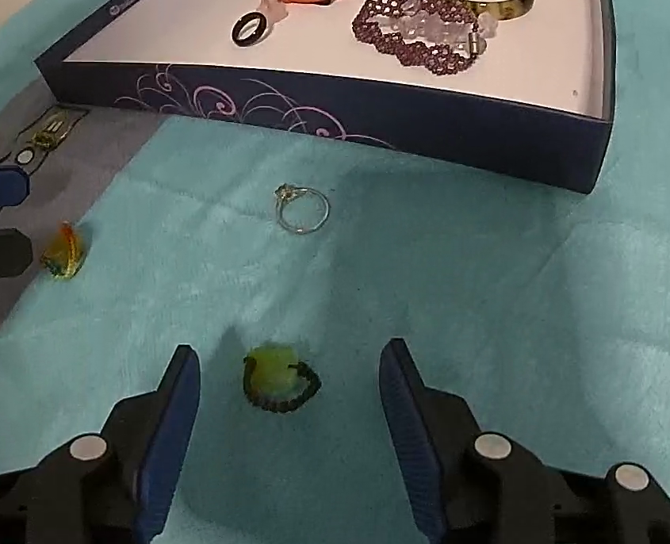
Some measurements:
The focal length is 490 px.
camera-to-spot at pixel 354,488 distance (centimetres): 11.4
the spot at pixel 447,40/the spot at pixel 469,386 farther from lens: spot at pixel 447,40
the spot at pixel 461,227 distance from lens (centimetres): 15.4
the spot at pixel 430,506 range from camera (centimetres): 7.5
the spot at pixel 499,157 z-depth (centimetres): 15.6
